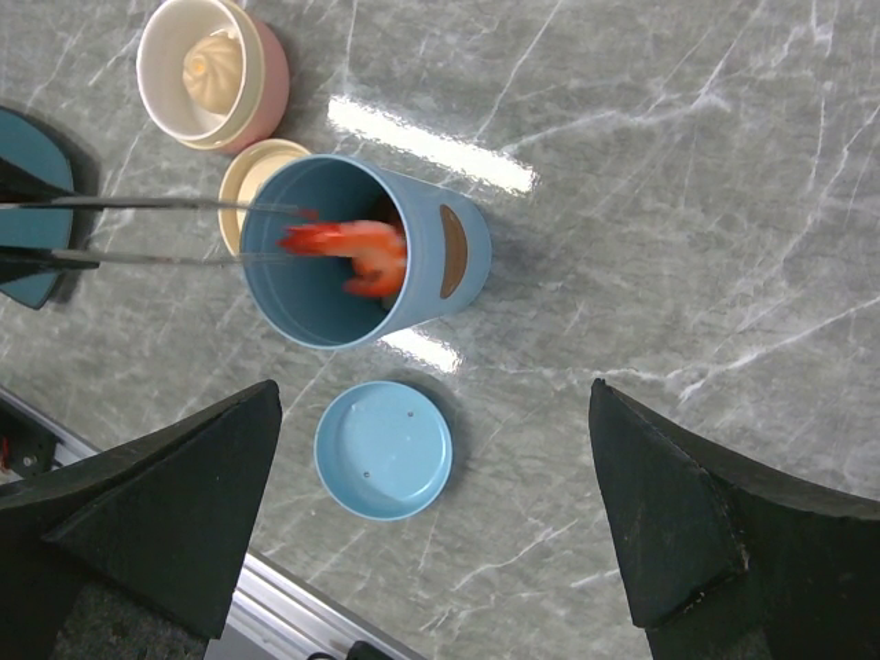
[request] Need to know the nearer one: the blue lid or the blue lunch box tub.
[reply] The blue lunch box tub.
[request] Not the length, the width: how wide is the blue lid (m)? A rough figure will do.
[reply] About 0.11 meters.
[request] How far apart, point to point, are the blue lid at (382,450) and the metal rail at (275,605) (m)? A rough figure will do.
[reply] About 0.22 meters.
